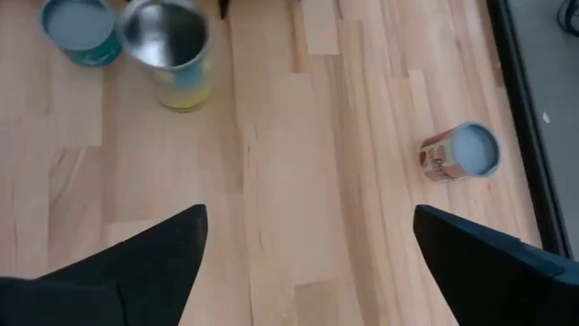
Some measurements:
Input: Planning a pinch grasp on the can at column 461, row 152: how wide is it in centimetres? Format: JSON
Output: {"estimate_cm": 5.7}
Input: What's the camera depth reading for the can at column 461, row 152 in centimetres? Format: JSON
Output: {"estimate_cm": 32.2}
